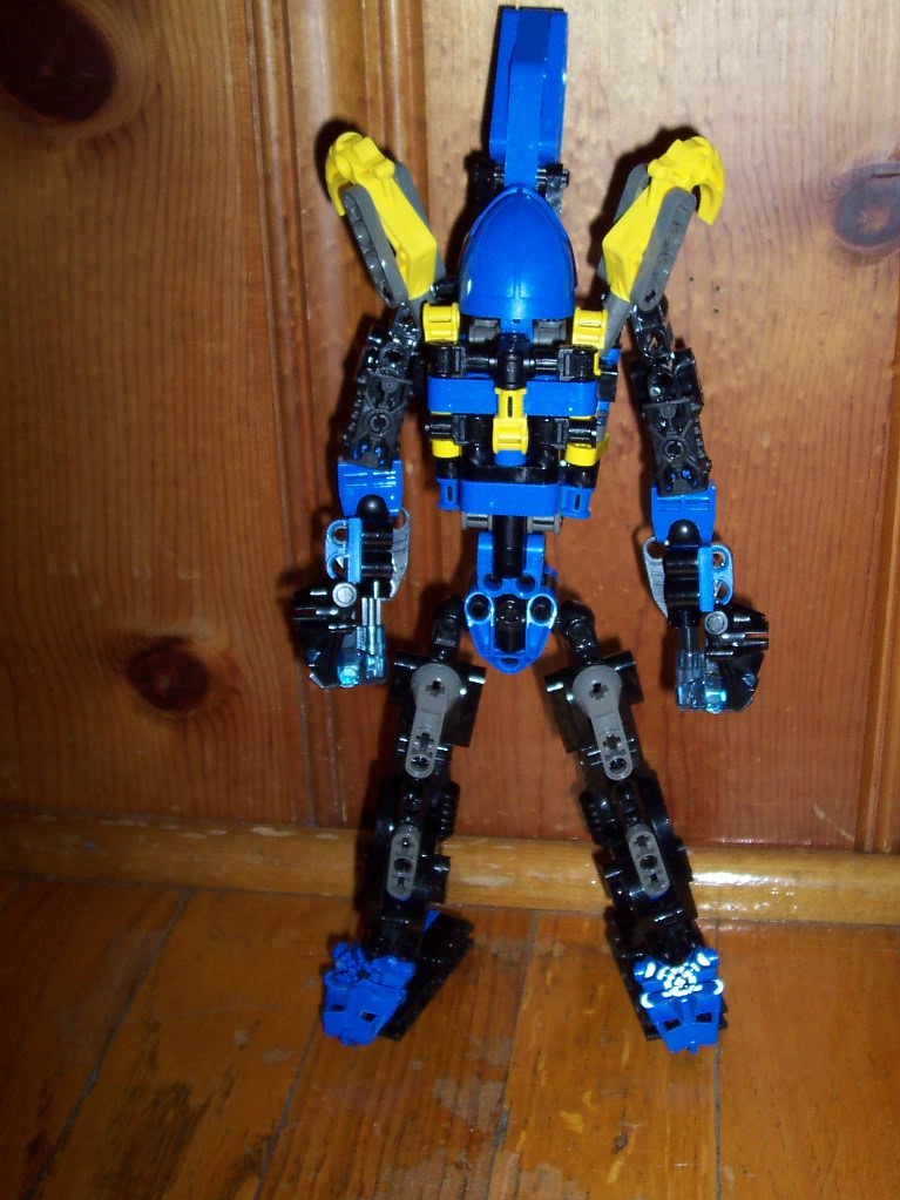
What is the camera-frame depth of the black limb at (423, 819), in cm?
43.3
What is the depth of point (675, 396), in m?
0.388
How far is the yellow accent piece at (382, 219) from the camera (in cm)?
36.2
